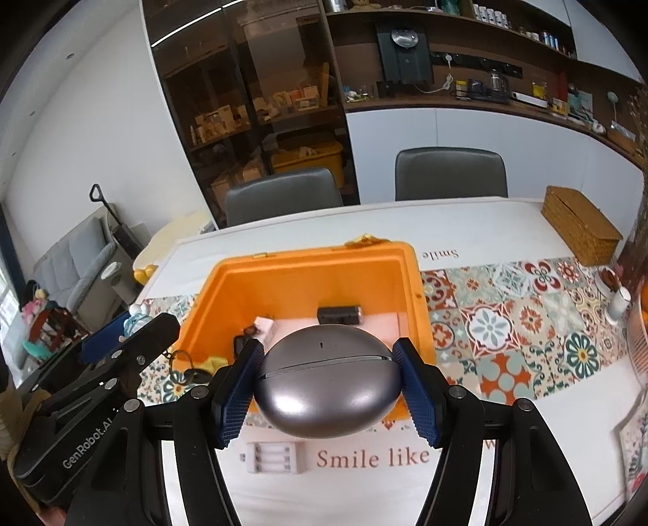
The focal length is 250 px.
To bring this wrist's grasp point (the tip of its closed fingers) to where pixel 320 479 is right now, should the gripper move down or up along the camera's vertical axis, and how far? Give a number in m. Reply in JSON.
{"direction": "down", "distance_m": 0.221}

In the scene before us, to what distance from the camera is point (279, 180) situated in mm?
713

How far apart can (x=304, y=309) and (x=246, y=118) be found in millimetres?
1140

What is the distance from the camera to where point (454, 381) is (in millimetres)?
305

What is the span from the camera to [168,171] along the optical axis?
140.3 centimetres

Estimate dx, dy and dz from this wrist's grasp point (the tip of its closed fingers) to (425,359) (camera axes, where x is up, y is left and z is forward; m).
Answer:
(-0.033, -0.083, 0.070)

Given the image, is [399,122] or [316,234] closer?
[316,234]

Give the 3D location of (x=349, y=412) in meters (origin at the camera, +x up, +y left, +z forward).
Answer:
(-0.050, -0.008, 0.084)

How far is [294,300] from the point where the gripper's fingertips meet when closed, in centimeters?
27.2

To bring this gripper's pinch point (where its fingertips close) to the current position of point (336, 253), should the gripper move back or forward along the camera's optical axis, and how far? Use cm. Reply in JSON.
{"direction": "forward", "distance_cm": 20.2}

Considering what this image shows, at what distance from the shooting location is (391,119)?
2.866ft

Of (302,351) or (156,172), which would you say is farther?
(156,172)

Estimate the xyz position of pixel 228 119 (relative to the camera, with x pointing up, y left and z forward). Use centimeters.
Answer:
(81.7, 51.0, 101.1)

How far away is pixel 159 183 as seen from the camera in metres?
1.460

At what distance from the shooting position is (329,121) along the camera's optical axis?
1384mm

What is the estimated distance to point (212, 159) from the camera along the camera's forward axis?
3.975 feet

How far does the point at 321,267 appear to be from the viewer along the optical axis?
1.123 feet

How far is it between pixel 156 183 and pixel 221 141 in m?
0.716

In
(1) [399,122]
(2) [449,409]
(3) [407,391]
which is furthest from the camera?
(1) [399,122]

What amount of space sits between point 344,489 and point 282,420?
25.8 centimetres

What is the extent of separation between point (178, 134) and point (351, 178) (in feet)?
3.196

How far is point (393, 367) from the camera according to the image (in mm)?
95

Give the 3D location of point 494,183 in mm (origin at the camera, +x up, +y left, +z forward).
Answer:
(297, -520, 613)

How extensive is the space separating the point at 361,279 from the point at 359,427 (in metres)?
0.274

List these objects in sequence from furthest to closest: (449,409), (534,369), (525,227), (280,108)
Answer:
(280,108), (525,227), (534,369), (449,409)

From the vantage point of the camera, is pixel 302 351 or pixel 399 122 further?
pixel 399 122

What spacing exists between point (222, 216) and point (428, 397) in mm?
1543
